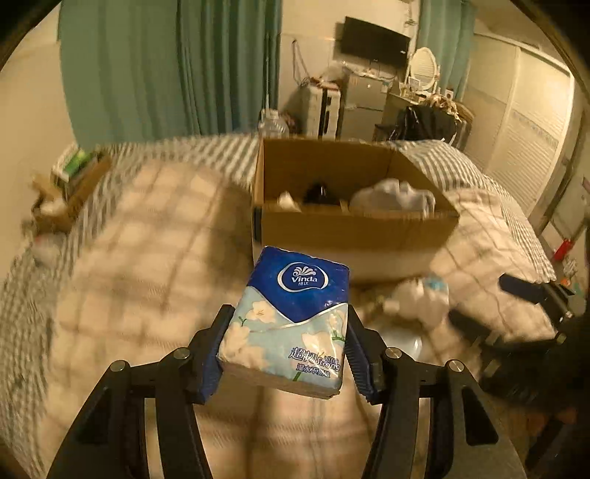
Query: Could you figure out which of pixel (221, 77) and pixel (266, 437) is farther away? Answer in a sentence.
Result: Pixel (221, 77) is more distant.
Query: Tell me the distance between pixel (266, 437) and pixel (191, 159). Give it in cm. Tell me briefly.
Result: Around 36.6 centimeters.
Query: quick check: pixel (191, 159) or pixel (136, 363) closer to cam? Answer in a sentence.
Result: Pixel (136, 363) is closer to the camera.
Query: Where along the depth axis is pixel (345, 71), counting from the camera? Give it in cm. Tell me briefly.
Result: Maybe 148.4 centimeters.
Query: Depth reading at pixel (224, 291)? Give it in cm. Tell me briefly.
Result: 20.2 centimeters or so.
